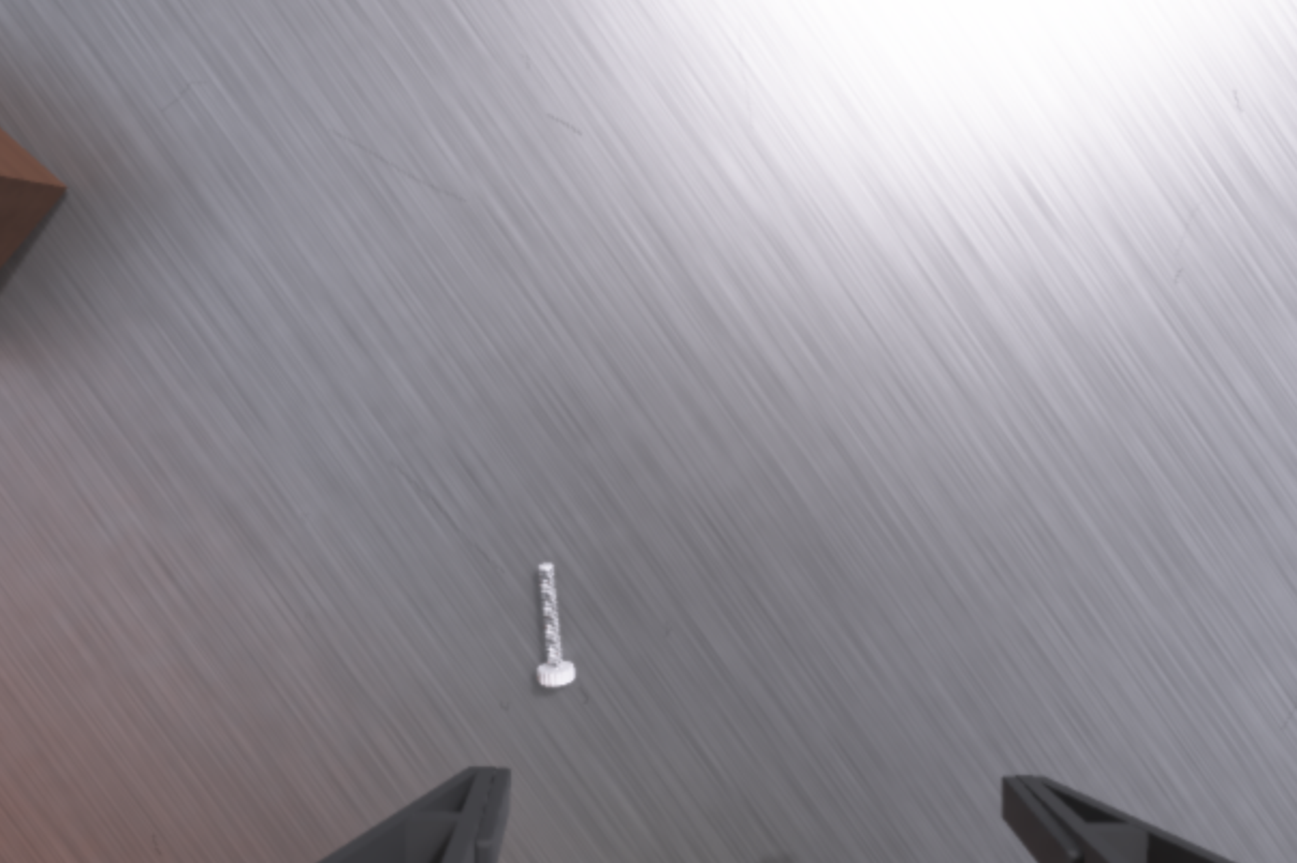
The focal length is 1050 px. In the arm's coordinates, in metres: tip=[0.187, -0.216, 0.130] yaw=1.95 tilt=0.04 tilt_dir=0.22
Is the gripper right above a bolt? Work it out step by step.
Bolt: at (555, 662)
Where the gripper would land: (716, 637)
Offset right in the picture ~ -0.032 m
Offset up in the picture ~ -0.003 m
Picture right, in the arm's axes = (cos(yaw), sin(yaw)) = (cos(1.95), sin(1.95)) = (-0.370, 0.929)
Picture up, in the arm's axes = (-sin(yaw), cos(yaw)) = (-0.929, -0.370)
Move = offset right * picture right + offset up * picture up = -0.032 * (-0.370, 0.929) + (-0.003) * (-0.929, -0.370) = (0.015, -0.029) m
Target = tip + move = (0.187, -0.216) + (0.015, -0.029) = (0.202, -0.245) m
Length of the move = sqrt(0.015**2 + (-0.029)**2) = 0.033 m
Lined up (within 0.02 m)? 0.033 >= 0.02, so no
